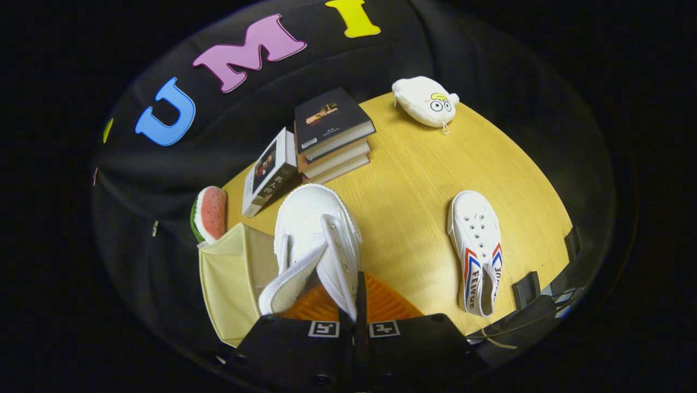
> Do you have the white plush pouch in sight?
yes
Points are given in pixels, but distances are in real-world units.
> How far are pixel column 420, row 220 and pixel column 309, row 148 from each other? Answer in a sentence.
The straight-line distance between pixel column 420, row 220 and pixel column 309, row 148 is 28.2 centimeters.
> Roughly how far is the watermelon-slice toy near column 210, row 213 from pixel column 398, row 224 in the actual scene? Answer in a sentence.
The actual distance between the watermelon-slice toy near column 210, row 213 and pixel column 398, row 224 is close to 62.5 centimeters.
> Say the depth of the pale yellow storage box. Answer in a sentence.
The distance between the lens and the pale yellow storage box is 30.4 centimeters.
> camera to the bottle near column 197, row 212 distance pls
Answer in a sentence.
No bottle in view, so I can't say.
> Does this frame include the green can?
no
